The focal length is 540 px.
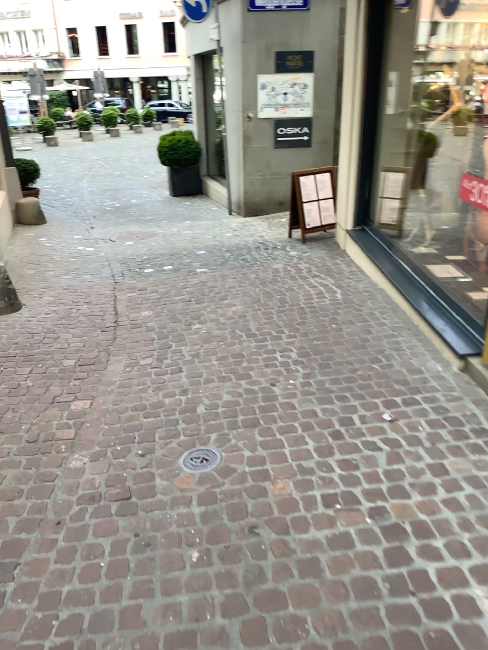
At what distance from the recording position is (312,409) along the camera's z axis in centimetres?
290

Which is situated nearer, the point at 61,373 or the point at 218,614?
the point at 218,614

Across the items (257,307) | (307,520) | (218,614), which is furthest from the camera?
(257,307)

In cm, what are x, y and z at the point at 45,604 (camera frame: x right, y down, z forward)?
(-66, 96, 181)

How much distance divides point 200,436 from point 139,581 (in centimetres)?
93

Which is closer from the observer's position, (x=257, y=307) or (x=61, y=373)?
(x=61, y=373)

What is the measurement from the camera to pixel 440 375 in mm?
3152

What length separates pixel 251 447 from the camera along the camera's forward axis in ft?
8.57

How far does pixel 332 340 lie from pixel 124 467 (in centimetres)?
178

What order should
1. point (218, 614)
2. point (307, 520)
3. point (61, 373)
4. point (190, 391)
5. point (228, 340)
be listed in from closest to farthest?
point (218, 614)
point (307, 520)
point (190, 391)
point (61, 373)
point (228, 340)

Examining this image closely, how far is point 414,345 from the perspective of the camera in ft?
11.7

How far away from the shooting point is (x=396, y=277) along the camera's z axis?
4375mm

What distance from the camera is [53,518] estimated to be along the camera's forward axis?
7.21 ft

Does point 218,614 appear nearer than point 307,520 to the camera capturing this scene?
Yes

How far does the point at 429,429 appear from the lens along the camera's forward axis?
264cm

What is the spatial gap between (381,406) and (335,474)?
2.11 ft

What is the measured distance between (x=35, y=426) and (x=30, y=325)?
1.66 meters

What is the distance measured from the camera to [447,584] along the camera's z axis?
179 cm

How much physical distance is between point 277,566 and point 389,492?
1.98ft

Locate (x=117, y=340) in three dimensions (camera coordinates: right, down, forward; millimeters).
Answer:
(-928, 165, 3973)

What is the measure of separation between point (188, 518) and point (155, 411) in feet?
2.97

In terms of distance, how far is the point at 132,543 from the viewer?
80.4 inches

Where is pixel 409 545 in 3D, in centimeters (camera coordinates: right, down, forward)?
(60, 83, 196)
